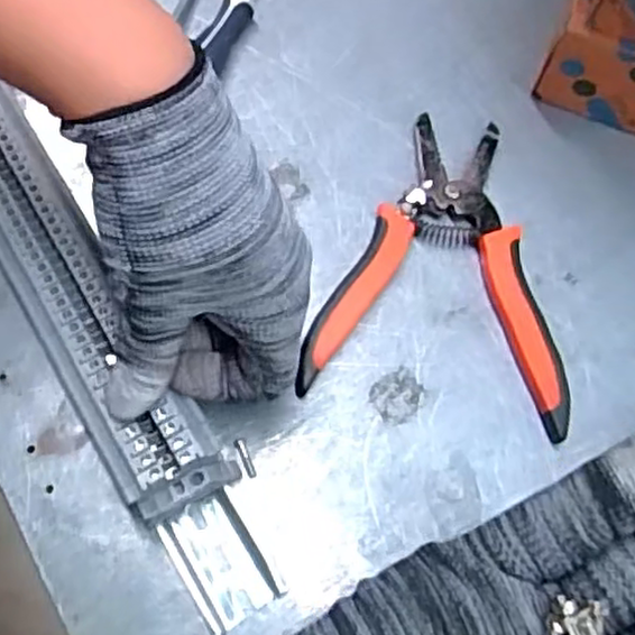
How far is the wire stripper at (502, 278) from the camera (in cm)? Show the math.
Endpoints: (425, 113), (559, 443)
True span: about 17.2 cm
Apparent span = sqrt((559 - 425)^2 + (443 - 113)^2) = 356 px
Focal length: about 780 px
Depth = focal length * true span / apparent span = 780 * 17.2 / 356 = 37.7 cm
